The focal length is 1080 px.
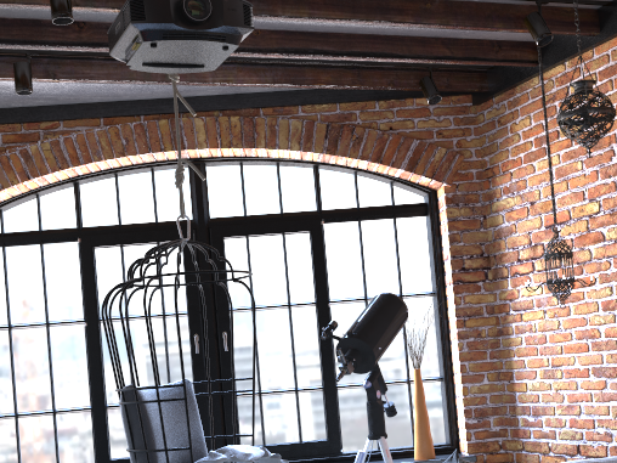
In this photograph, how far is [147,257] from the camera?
470 cm

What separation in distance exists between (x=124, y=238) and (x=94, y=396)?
96 cm

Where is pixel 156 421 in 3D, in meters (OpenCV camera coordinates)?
(-0.67, 0.83, 4.69)

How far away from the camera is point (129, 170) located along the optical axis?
6508mm

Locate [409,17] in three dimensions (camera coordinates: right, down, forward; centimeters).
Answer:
(46, -95, 493)

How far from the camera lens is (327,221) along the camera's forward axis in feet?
21.7

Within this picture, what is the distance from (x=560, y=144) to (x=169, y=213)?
39213 mm

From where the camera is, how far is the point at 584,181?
18.1 feet

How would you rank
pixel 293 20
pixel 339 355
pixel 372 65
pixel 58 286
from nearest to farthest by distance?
pixel 293 20
pixel 339 355
pixel 372 65
pixel 58 286

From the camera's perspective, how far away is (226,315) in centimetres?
647

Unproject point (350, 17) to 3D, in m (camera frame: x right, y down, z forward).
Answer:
(0.18, -0.93, 4.82)

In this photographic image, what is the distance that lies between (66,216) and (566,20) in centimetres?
3990

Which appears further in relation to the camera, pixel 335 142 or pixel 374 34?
pixel 335 142

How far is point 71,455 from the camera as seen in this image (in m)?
42.3

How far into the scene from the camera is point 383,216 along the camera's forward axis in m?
6.64

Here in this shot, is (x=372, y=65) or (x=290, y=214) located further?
(x=290, y=214)

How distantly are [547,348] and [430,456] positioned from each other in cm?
96

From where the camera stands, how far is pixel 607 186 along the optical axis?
5346 mm

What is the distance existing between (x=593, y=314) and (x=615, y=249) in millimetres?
378

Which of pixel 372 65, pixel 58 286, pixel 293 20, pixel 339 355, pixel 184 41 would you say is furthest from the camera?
pixel 58 286

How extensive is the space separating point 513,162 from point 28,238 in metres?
2.87

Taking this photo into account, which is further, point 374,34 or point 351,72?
point 351,72

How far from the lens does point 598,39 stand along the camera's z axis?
17.5ft
